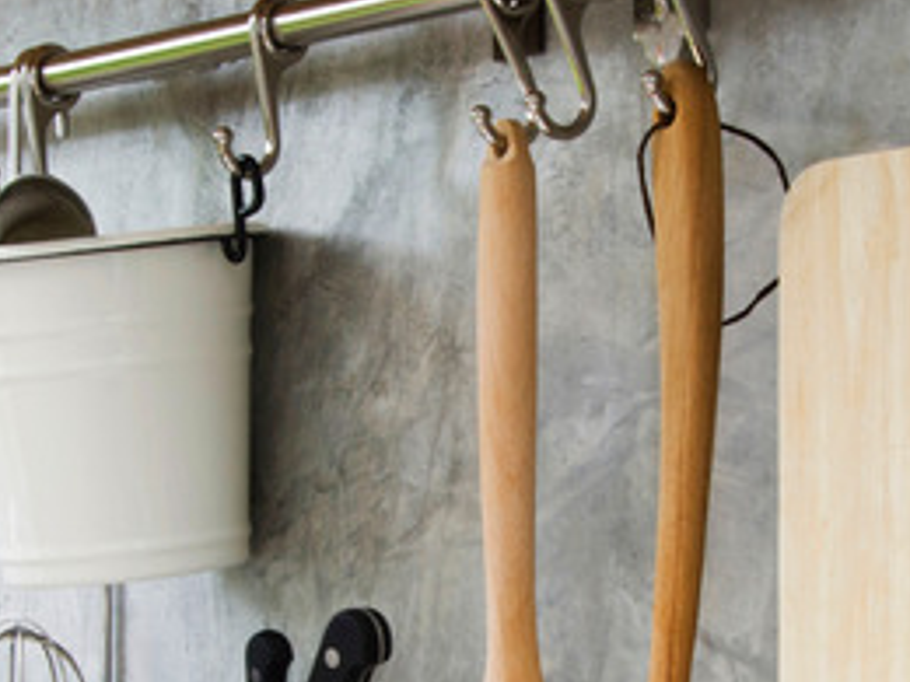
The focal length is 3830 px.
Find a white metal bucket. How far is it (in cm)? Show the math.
Position in the image: (106, 403)
Endpoints: (71, 243), (148, 578)
Size in the image = sqrt((148 - 71)^2 + (578 - 243)^2) = 344 px
Physical size ≈ 11.9 cm
Distance from the camera = focal length * physical size / size in the image = 3830 * 11.9 / 344 = 132.5 cm
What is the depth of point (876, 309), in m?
1.135
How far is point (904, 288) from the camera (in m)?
1.129
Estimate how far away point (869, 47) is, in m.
1.205
